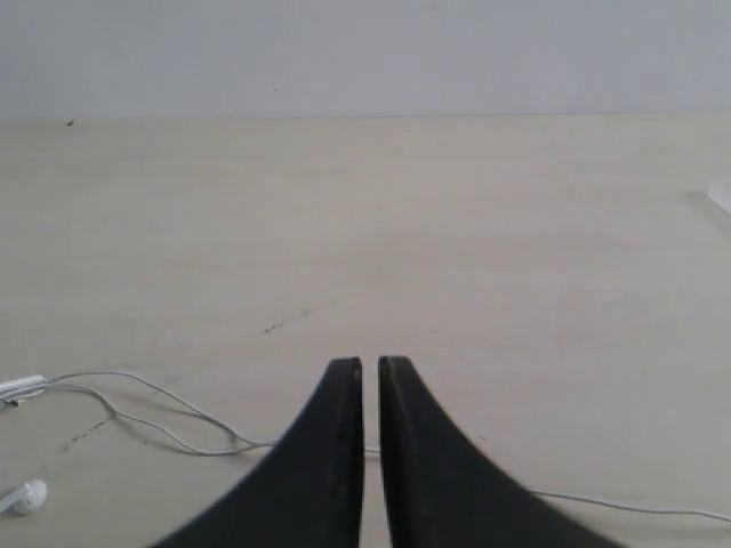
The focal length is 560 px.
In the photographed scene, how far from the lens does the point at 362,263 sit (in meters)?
0.444

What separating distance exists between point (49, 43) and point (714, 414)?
2.216ft

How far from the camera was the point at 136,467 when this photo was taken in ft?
0.971

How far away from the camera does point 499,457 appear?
1.002 feet

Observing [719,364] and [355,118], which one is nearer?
[719,364]

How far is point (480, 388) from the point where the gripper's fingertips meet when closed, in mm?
240

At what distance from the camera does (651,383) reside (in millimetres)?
350

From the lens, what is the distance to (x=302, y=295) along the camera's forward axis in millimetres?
410

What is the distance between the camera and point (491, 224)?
49.4 centimetres

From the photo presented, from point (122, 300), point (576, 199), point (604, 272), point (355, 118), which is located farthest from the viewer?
point (355, 118)

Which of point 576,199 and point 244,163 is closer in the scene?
point 576,199

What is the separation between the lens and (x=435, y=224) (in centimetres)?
49.2

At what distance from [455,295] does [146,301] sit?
0.728ft

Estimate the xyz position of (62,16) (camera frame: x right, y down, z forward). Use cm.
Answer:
(-31.0, -23.8, 58.4)

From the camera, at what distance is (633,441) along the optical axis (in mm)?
316

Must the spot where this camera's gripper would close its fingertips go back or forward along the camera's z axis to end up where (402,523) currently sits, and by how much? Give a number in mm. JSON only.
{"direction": "back", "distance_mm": 38}

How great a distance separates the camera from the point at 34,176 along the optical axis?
0.545 metres

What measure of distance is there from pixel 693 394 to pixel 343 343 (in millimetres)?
217

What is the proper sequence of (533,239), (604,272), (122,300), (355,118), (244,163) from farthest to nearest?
(355,118) → (244,163) → (533,239) → (604,272) → (122,300)

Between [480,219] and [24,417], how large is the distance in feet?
1.198

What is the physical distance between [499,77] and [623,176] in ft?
0.621

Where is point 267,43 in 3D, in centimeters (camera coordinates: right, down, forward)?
(-10.4, -22.4, 61.9)

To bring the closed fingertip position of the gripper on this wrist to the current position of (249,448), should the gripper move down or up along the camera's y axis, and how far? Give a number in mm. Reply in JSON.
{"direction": "down", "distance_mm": 76}

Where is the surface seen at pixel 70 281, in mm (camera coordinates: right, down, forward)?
(-216, 25, 418)

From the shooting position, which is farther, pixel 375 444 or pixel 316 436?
pixel 375 444

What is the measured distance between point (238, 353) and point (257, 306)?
0.150 feet

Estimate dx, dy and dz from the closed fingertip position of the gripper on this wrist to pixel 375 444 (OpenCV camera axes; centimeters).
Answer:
(0.5, 7.7, 19.2)
